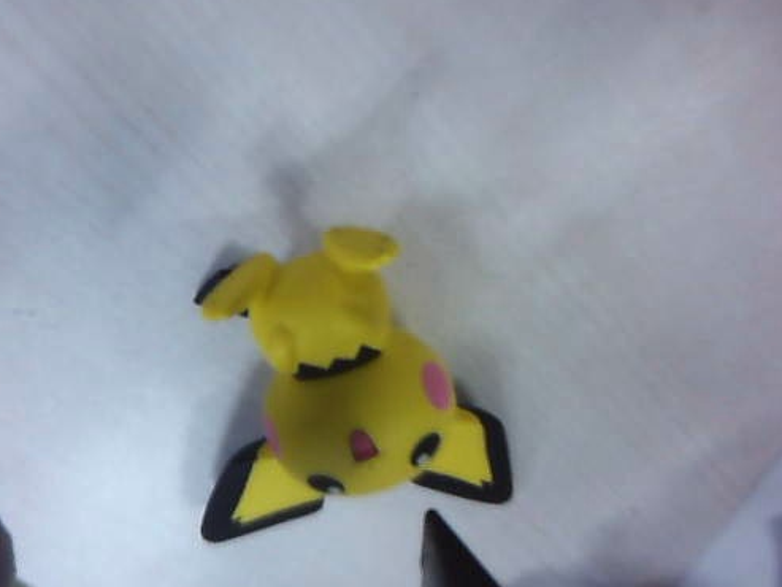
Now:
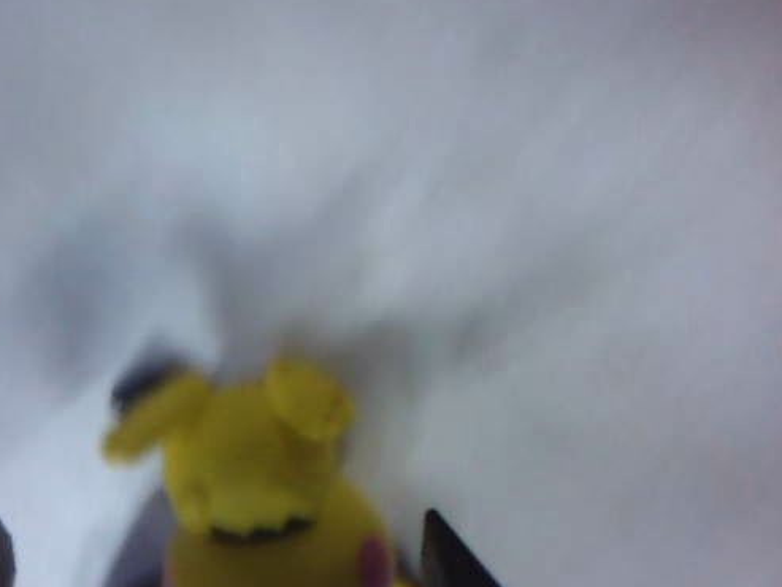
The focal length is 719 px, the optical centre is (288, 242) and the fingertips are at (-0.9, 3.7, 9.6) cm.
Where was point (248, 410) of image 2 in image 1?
[315, 269]
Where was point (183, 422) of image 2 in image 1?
[262, 288]
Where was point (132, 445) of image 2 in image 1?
[223, 309]
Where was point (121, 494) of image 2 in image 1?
[222, 370]
